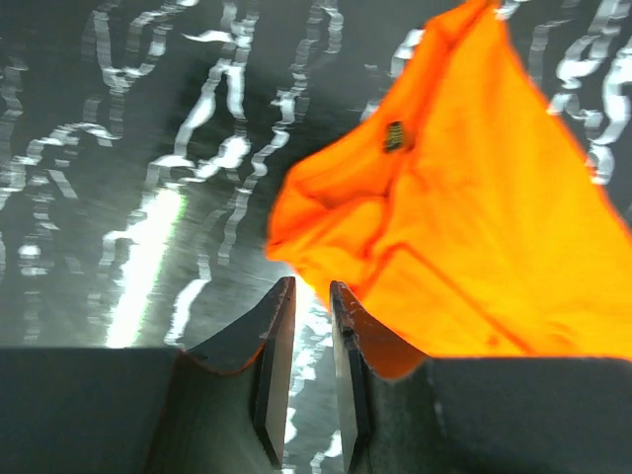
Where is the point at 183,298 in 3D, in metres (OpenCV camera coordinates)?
(-0.085, 0.037, 0.244)

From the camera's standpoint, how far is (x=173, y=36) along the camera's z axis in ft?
0.695

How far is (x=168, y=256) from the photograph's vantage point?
23.7 cm

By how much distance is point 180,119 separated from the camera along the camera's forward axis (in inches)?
8.72

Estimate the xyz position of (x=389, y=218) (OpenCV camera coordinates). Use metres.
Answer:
(0.045, -0.014, 0.242)

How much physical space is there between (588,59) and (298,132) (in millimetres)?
207

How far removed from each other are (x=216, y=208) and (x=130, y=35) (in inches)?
4.13

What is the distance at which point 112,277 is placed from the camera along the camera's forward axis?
233 millimetres

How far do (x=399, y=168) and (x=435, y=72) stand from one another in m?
0.064

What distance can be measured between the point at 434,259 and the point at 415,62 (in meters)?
0.125

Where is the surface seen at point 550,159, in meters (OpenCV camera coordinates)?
(0.161, -0.056, 0.264)

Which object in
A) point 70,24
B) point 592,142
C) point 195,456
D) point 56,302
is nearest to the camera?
point 195,456

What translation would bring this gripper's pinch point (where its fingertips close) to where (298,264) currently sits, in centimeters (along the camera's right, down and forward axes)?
(-1.0, -0.4, 9.7)

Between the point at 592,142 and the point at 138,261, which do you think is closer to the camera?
the point at 138,261

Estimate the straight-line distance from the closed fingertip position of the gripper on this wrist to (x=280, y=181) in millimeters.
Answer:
109

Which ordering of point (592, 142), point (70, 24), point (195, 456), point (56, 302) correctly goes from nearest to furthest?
point (195, 456) → point (70, 24) → point (56, 302) → point (592, 142)

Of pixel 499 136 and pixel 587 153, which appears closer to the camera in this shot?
pixel 499 136

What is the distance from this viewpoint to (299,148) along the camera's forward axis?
0.779 feet

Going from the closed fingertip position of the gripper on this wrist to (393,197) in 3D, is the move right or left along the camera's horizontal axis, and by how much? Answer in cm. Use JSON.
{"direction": "right", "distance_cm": 4.9}

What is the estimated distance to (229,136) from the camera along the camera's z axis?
0.750 ft

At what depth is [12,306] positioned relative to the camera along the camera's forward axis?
22.6cm

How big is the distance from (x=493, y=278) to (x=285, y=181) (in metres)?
0.158

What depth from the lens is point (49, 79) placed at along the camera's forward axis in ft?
0.673

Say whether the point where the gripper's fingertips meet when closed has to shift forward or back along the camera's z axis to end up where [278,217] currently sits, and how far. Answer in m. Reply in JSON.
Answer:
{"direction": "forward", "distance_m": 0.094}

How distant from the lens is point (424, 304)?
259mm

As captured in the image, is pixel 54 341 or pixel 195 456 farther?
pixel 54 341
